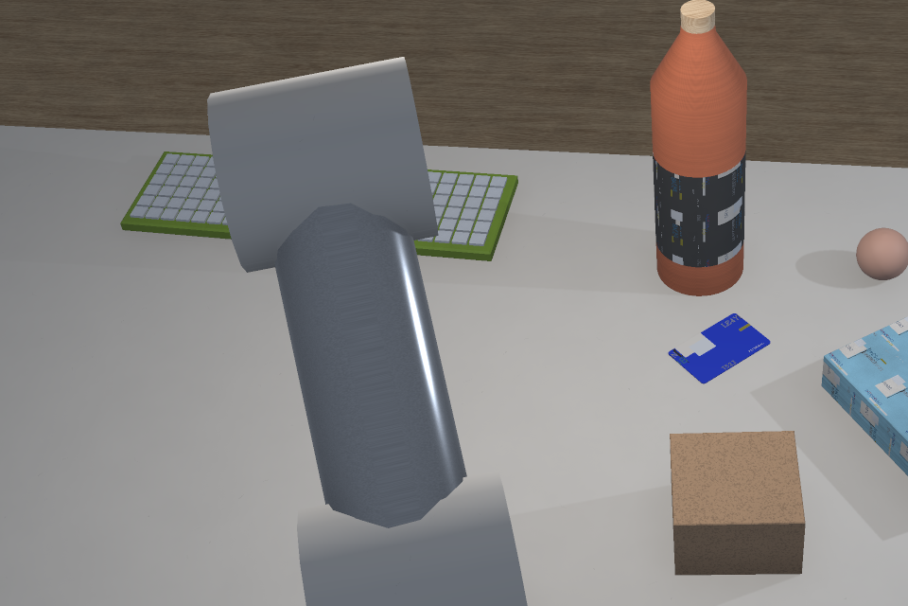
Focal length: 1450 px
[request] Distance of the card located at (719, 347) from the lens, in feet? Format: JSON
[reply] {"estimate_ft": 4.6}
[request] The spot at pixel (479, 136) is further than the box located at (737, 504) by how much, in feet? Format: JSON
[reply] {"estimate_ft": 5.8}
[request] Determine the distance from the bottle located at (699, 158) to the card located at (719, 347). (in feet) Format: JSON
[reply] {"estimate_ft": 0.6}
[request] What depth does the camera see the ball located at (882, 254) at, in feet? Format: JSON
[reply] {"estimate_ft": 4.6}
[request] I want to know how far the box located at (737, 504) is from the spot at pixel (85, 62). (in feet) Format: JSON
[reply] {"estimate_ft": 8.2}
